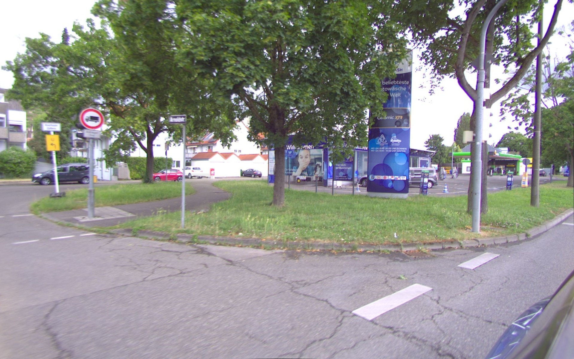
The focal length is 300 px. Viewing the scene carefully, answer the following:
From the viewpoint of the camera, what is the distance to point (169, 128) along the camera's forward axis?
19.9m

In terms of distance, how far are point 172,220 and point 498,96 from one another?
10444 mm

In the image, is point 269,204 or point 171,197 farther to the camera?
point 171,197

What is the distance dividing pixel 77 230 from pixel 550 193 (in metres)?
23.3

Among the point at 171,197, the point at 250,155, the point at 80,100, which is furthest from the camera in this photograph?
the point at 250,155

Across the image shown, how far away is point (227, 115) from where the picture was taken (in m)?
12.9

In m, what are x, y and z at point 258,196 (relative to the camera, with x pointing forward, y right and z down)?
(12.58, -1.06, 0.81)

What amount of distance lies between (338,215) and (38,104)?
708 inches

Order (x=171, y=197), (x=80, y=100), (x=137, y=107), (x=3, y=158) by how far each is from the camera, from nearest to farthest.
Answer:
(x=171, y=197) < (x=80, y=100) < (x=137, y=107) < (x=3, y=158)

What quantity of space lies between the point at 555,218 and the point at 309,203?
802cm

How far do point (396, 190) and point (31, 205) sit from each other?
15.3 meters

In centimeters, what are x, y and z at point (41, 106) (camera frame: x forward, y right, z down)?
(1679, -1370, -380)

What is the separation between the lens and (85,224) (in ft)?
25.2

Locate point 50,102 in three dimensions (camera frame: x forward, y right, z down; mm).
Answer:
(14886, -11655, -3531)

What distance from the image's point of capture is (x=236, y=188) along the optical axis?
17.1 meters

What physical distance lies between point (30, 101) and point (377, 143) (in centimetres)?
1835

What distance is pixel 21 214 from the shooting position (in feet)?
30.4

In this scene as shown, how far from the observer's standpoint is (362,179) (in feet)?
84.3

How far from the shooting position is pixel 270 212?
848 centimetres

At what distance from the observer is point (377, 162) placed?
50.7 feet

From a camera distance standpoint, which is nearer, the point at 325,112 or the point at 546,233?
the point at 546,233

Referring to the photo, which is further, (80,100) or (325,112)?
(80,100)

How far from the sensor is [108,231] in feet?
23.4
